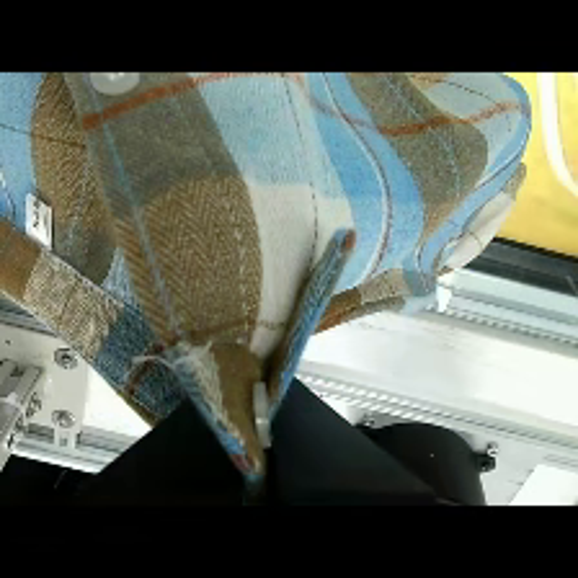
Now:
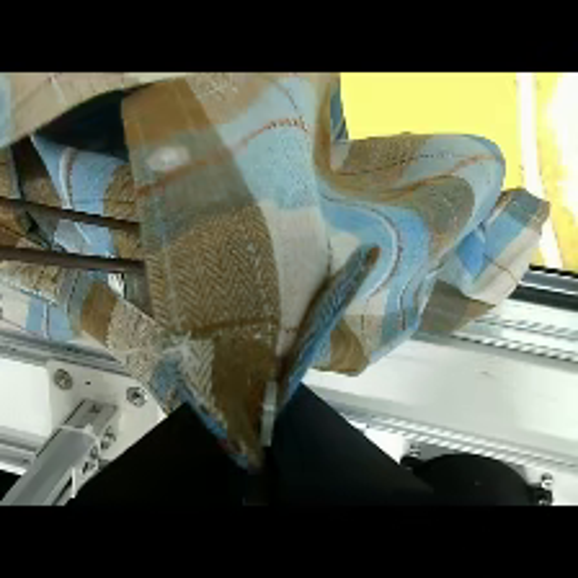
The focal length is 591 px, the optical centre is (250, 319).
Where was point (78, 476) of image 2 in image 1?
[3, 450]
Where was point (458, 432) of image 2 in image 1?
[411, 400]
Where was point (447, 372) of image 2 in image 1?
[409, 343]
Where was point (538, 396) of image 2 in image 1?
[494, 368]
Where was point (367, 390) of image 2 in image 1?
[324, 359]
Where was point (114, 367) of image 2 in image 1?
[36, 325]
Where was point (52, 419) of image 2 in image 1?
out of view
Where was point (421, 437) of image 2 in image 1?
[375, 406]
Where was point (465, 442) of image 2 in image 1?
[418, 411]
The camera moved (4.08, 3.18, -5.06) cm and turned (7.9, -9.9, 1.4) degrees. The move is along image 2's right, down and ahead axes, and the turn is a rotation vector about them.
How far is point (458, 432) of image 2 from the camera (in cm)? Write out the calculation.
Same point in image 1: (411, 400)
Lens distortion: small
With the camera's turn undone = (411, 400) rotated by (-7.9, 9.9, -1.4) degrees = (538, 488)
Disparity in x = 538 - 458 = 80 px
Pixels from centre = 538 - 250 = 288 px
Depth = (focal length · move right - pixels from centre · move ahead) / disparity = (591 · 4.08 - 288 · (-5.06)) / 80 = (2411.28 - (-1457.28)) / 80 = 3868.56 / 80 = 48.4 cm
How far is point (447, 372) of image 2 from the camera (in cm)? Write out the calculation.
Same point in image 1: (409, 343)
Lens distortion: small
With the camera's turn undone = (409, 343) rotated by (-7.9, 9.9, -1.4) degrees = (530, 425)
Disparity in x = 530 - 447 = 83 px
Pixels from centre = 530 - 250 = 280 px
Depth = (focal length · move right - pixels from centre · move ahead) / disparity = (591 · 4.08 - 280 · (-5.06)) / 83 = (2411.28 - (-1416.8)) / 83 = 3828.08 / 83 = 46.1 cm
